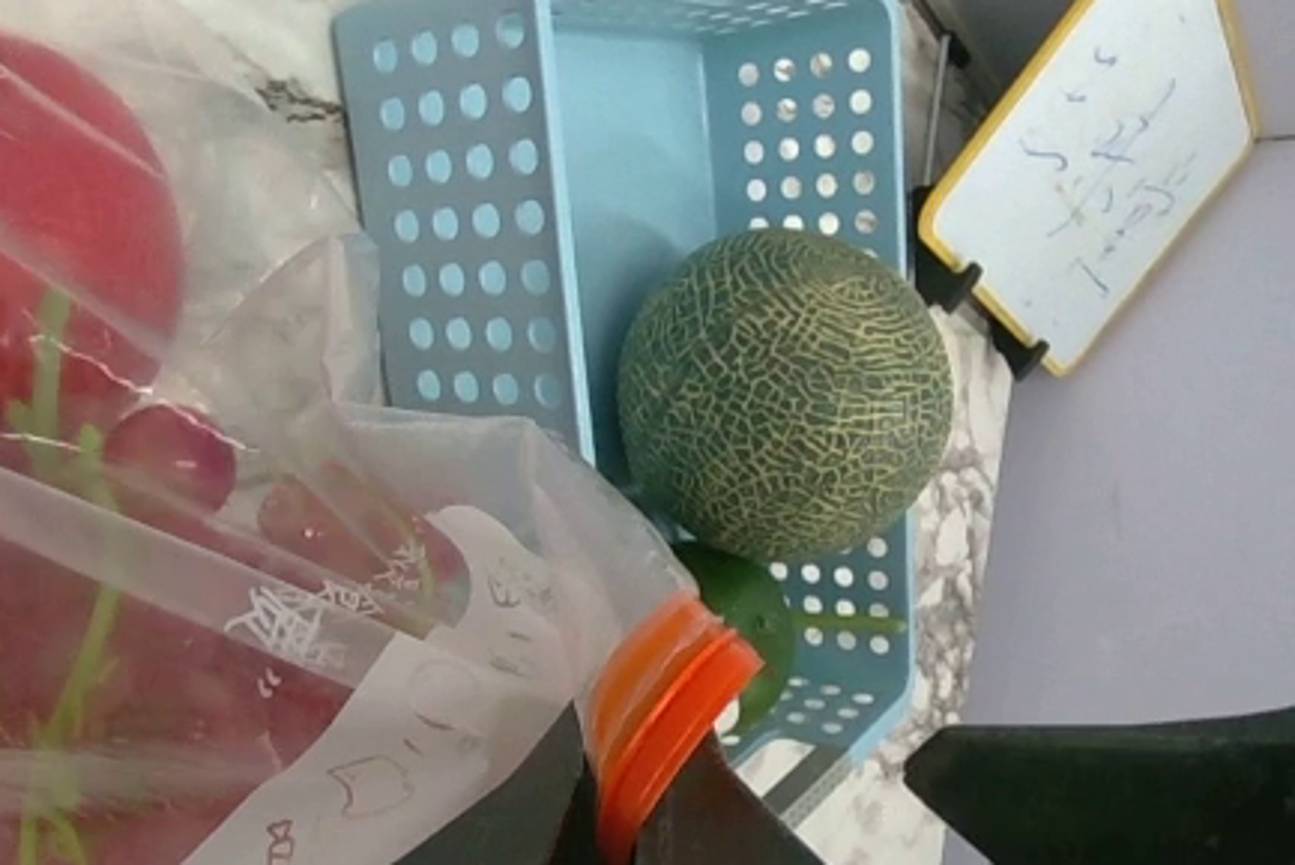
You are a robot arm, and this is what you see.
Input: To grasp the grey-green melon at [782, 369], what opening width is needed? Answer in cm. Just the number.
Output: 11.4
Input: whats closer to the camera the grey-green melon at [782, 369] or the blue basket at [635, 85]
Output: grey-green melon
